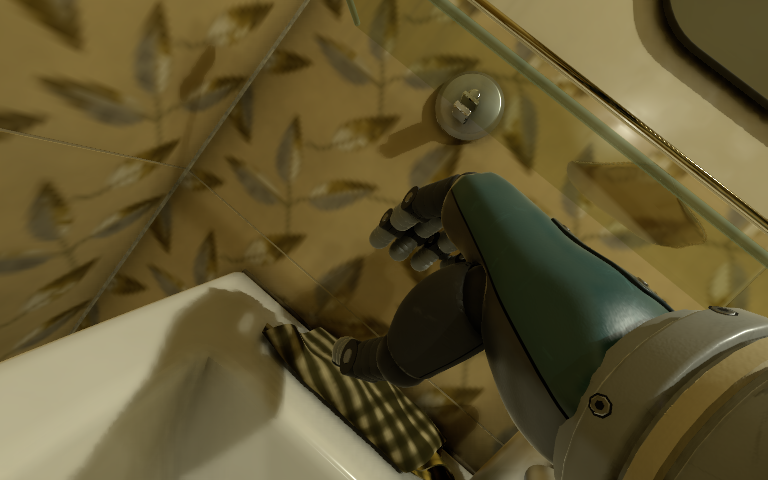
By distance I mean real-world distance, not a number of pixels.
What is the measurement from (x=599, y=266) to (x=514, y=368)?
3.3 cm

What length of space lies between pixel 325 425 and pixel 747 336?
243 millimetres

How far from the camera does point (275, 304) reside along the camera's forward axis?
326mm

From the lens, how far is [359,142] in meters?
0.317

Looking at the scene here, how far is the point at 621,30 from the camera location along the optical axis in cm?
28.2

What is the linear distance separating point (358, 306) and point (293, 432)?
131 mm

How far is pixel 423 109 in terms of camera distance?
30.8cm

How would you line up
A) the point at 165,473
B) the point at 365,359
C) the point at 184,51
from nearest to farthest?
the point at 365,359 → the point at 165,473 → the point at 184,51

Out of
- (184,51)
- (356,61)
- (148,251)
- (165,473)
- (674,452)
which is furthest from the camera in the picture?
(148,251)

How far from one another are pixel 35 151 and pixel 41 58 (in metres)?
0.065

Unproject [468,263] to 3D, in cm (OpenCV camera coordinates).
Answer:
(2.7, 0.8, 10.4)

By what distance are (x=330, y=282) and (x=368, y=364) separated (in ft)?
0.661

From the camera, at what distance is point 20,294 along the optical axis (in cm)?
28.1

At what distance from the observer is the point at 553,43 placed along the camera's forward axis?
29.0 cm

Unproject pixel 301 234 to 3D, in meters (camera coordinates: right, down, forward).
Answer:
(-0.085, -0.006, 0.331)

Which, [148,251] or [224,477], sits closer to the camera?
[224,477]

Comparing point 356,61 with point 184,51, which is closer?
point 184,51

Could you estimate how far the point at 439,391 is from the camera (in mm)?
323

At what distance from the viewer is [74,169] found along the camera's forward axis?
0.799 feet

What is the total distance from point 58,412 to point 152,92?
22.5cm

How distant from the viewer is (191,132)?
312 mm

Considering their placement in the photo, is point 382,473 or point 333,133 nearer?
point 382,473

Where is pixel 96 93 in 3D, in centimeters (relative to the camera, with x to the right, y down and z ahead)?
(-19.7, -10.0, 22.0)
